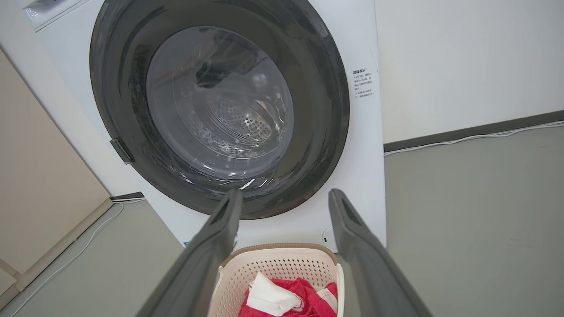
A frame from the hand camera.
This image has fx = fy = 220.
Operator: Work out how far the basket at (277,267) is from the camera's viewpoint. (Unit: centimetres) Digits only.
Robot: 53.9
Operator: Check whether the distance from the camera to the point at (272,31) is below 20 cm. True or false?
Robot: false
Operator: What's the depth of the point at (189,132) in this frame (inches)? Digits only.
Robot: 19.1
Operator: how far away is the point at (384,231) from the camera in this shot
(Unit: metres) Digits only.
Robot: 0.529
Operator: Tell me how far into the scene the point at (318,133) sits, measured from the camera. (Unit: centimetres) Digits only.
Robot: 37.8
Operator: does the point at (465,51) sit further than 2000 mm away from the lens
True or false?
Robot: false
